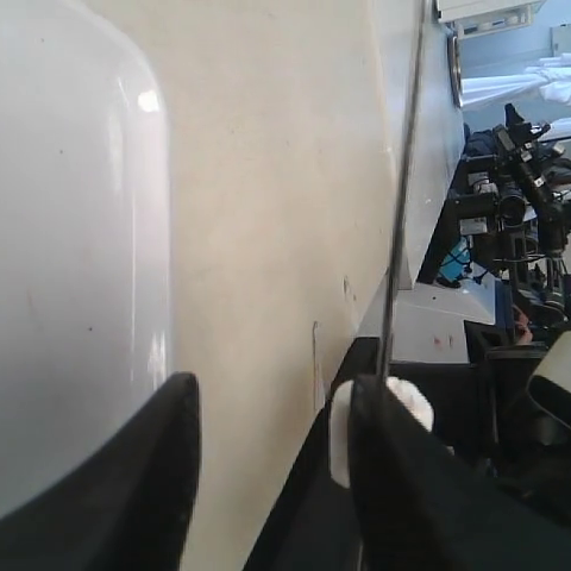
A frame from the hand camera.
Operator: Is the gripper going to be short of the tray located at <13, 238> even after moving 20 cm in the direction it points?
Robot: no
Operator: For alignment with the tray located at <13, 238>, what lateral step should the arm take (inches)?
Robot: Roughly 3.3 in to the left for the tray located at <13, 238>.
